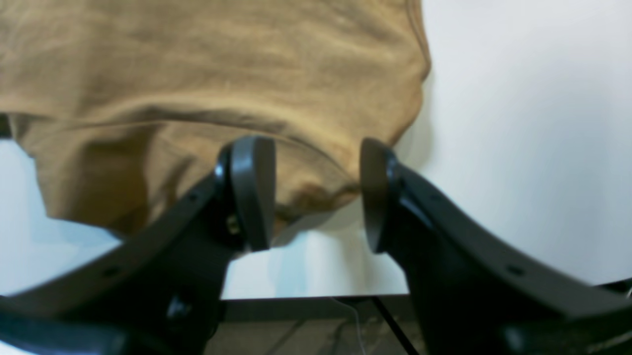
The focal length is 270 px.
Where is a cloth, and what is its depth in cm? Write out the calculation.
Position in the image: (143, 79)
Opposite edges: (9, 117), (415, 117)
Span in pixels = 415 - 9 = 406 px
Physical span: about 21.6 cm
Distance from the camera = focal length * physical span / span in pixels = 270 * 21.6 / 406 = 14.4 cm
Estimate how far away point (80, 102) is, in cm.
13.8
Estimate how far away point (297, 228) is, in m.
0.17
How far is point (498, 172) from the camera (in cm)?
18.7
